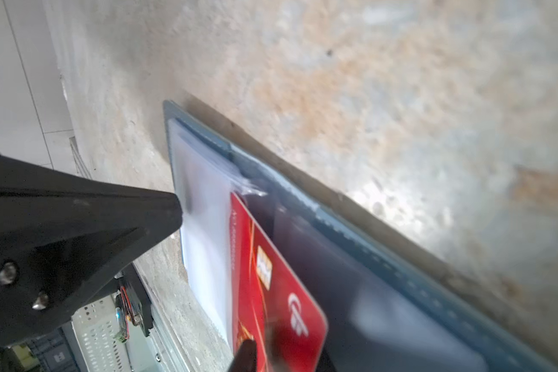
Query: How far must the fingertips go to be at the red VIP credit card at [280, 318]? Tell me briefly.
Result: The red VIP credit card at [280, 318] is located 0.016 m from the end effector's fingertips.
